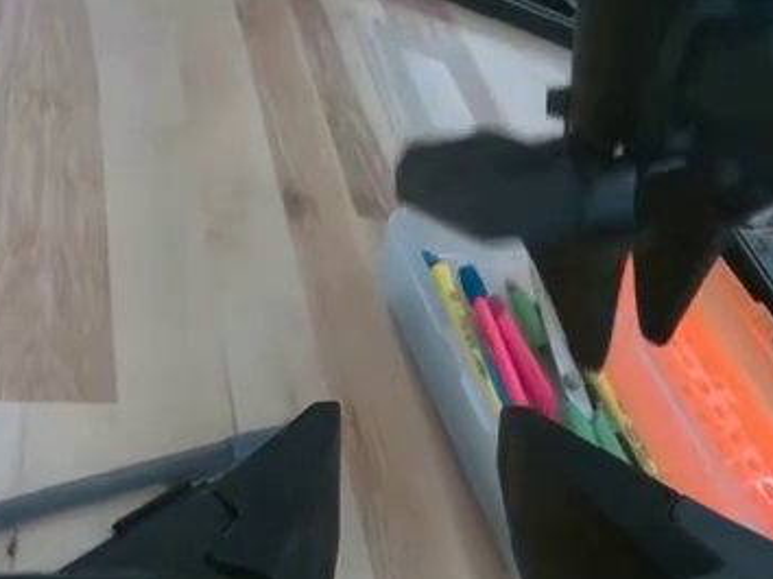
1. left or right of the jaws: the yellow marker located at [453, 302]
right
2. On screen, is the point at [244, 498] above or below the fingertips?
below
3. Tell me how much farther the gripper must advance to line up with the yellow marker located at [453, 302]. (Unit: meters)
0.217
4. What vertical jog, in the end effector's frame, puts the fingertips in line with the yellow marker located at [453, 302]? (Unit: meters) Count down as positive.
0.058
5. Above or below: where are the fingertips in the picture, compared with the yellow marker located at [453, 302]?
below
